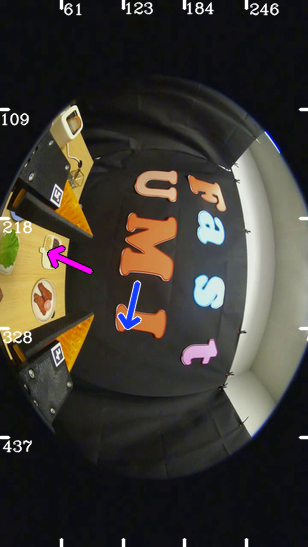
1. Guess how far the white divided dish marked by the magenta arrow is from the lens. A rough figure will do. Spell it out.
Four hundred eighty-five millimetres.
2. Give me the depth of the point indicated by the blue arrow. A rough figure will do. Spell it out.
Seven hundred twenty millimetres.
